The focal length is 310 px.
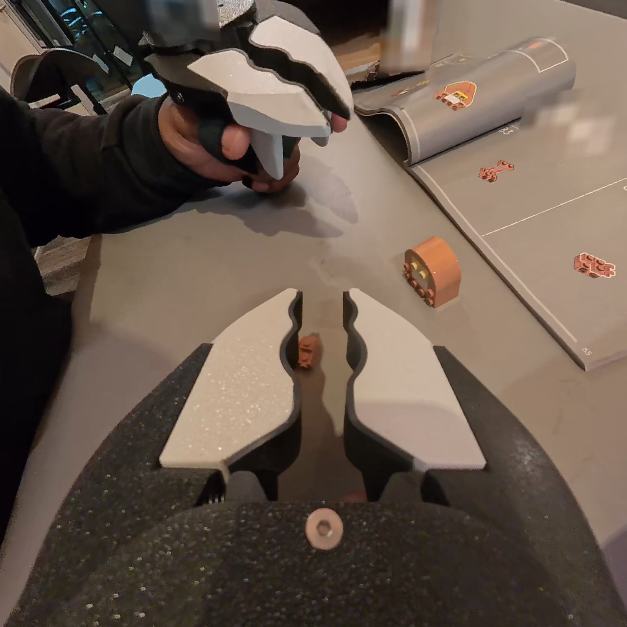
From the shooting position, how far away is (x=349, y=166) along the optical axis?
0.279 m

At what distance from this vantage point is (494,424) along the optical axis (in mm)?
70

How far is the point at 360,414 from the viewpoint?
73 mm

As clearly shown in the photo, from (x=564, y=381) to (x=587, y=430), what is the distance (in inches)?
0.87

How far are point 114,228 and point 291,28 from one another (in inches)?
10.45

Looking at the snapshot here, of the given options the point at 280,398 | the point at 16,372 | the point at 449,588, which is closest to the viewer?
the point at 449,588

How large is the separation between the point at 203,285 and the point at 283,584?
0.751ft

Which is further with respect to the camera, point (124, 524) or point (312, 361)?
point (312, 361)

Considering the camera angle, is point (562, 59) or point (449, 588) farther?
point (562, 59)

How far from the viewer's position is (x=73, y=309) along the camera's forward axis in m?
0.281

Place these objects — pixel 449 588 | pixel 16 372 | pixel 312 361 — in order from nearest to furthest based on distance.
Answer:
pixel 449 588 < pixel 312 361 < pixel 16 372

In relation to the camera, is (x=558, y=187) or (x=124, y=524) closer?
(x=124, y=524)

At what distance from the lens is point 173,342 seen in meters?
0.226

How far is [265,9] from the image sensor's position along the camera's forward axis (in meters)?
0.193

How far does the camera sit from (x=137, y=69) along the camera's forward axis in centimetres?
350.6

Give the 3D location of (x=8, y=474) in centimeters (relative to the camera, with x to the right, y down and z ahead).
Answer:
(-18.7, 10.0, 19.7)

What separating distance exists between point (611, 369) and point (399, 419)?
5.32 inches

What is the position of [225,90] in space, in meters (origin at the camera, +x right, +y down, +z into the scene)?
(-0.044, -0.114, 0.162)

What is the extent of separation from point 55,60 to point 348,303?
0.557m

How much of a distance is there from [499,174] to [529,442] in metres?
0.214

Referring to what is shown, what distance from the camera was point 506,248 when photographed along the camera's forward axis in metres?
0.185

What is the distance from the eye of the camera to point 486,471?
0.061m

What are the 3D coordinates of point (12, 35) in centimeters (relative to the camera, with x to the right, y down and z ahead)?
(-252.3, -233.4, 271.9)
